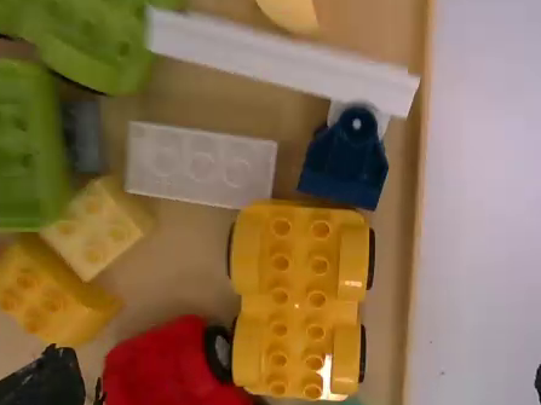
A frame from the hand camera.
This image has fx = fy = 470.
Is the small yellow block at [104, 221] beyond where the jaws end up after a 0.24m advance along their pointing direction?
No
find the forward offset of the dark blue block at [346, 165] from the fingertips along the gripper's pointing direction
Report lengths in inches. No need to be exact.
4in along the approach axis.
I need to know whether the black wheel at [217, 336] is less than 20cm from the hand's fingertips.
Yes
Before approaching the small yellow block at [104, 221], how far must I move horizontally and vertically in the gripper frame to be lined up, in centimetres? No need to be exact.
It's 9cm left and 3cm down in the gripper's frame.
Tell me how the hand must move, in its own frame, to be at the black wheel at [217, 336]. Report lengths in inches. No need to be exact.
Measured from the fingertips in the gripper's frame, the black wheel at [217, 336] lies 2in left, 3in down and 4in forward.
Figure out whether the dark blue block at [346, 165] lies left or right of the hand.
right
